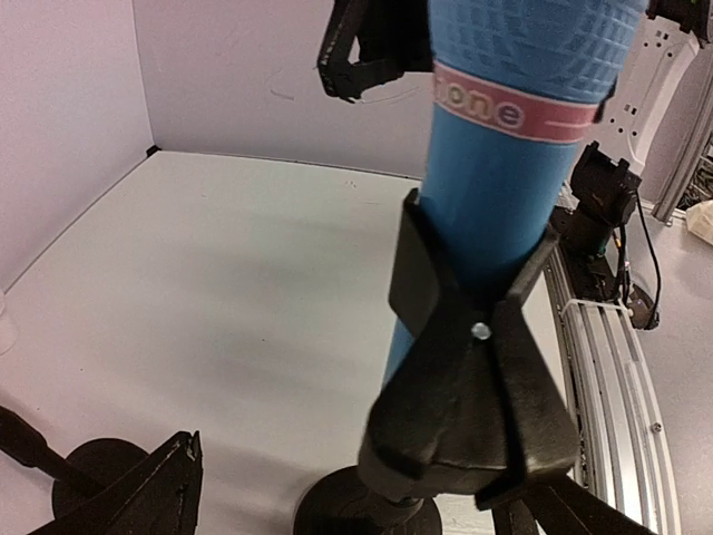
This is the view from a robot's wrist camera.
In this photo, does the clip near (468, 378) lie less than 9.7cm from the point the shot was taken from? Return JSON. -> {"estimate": true}
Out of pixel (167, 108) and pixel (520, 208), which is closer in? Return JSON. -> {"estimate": "pixel (520, 208)"}
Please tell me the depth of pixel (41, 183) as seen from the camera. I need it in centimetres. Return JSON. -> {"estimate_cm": 45.1}
